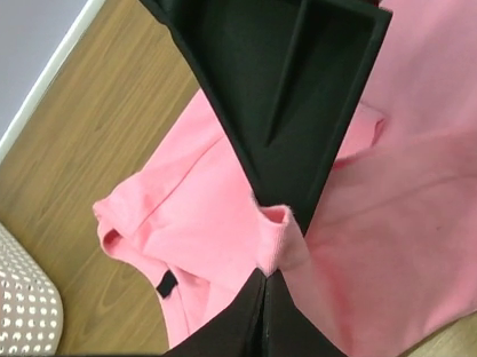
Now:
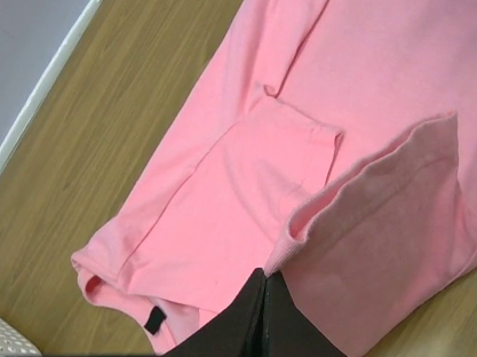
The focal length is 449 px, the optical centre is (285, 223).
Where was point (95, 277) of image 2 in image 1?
[114, 230]
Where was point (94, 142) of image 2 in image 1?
[129, 85]
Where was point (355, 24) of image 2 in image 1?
out of view
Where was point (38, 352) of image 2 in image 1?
[56, 294]
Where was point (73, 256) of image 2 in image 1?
[95, 206]
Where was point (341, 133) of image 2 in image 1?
[384, 119]
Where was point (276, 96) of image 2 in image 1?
hidden
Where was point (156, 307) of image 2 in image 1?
[169, 271]
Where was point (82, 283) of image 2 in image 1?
[101, 234]
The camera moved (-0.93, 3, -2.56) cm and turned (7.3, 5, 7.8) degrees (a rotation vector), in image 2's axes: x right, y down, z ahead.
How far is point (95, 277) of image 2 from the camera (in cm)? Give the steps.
In image 1: (114, 230)
Lens distortion: small
Without the rotation = (114, 230) rotated by (-7.3, -5, -7.8) degrees = (71, 316)
Shift in y = 316 - 277 = 39 px
Pixels from centre = 316 - 223 = 93 px
Depth = (focal length · move down - pixels from centre · move ahead) / shift = (449 · 3 - 93 · (-2.56)) / 39 = (1347 - (-238.08)) / 39 = 1585.08 / 39 = 40.6 cm
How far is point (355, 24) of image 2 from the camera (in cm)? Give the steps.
In image 1: out of view, so can't triangulate
Estimated depth ≈ 35.9 cm
